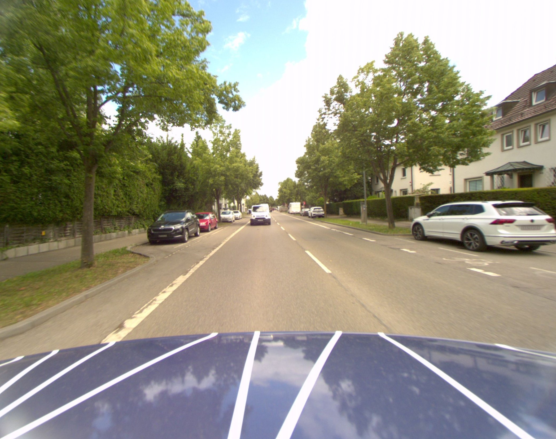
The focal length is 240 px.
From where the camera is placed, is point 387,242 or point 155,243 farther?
point 387,242

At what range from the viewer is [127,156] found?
261 inches

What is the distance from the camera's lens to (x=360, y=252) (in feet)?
30.1

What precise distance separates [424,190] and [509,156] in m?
10.2

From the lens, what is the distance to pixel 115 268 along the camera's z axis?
6.41 metres

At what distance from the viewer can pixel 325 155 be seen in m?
27.6

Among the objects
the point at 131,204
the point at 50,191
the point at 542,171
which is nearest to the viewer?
the point at 50,191

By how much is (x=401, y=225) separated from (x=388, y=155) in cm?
633

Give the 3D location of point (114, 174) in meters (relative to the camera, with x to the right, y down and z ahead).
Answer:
(-8.11, -2.23, 11.16)

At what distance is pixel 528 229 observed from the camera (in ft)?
25.0

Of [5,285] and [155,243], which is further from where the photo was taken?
[155,243]

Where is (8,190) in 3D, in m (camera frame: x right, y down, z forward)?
(-8.28, -0.90, 6.67)

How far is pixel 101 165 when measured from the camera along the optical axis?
5675 mm

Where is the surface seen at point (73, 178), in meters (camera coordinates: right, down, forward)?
(-8.12, -1.60, 8.84)

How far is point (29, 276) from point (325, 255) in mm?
8613

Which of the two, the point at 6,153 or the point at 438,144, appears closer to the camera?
the point at 6,153

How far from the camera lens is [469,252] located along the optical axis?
8.59m

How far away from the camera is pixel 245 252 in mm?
9414

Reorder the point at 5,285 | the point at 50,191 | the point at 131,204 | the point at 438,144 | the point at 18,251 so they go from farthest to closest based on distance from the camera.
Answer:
the point at 131,204
the point at 438,144
the point at 50,191
the point at 18,251
the point at 5,285

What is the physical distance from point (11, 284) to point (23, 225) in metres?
3.77

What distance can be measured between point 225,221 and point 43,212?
20900 mm

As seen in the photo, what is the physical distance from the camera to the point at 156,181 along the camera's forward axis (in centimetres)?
1588

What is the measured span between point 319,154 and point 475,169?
529 inches
